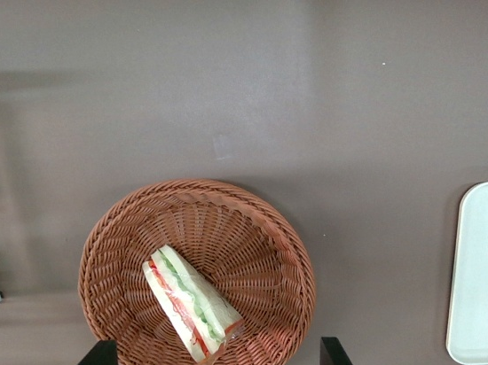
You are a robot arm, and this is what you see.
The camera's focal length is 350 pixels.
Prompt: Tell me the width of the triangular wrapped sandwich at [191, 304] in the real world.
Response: 64 millimeters

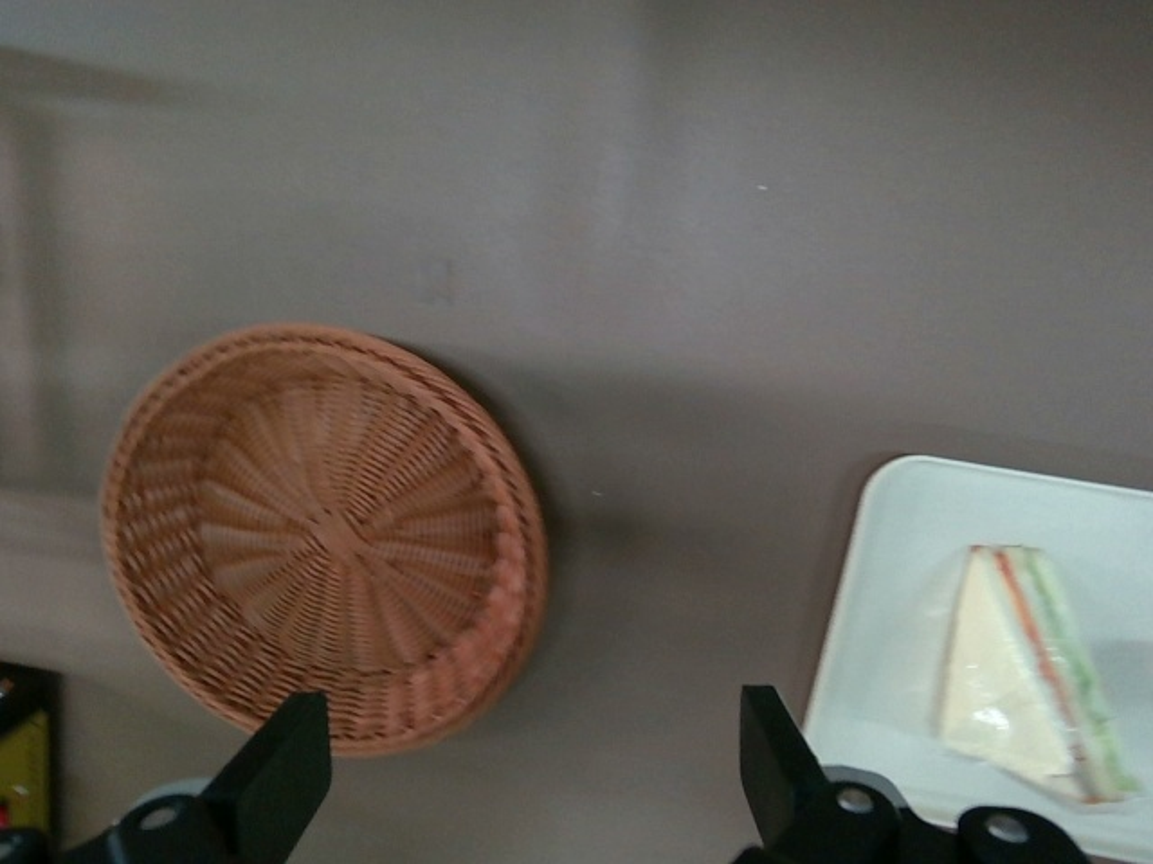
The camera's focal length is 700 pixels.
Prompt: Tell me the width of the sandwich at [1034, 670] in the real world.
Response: 104 millimeters

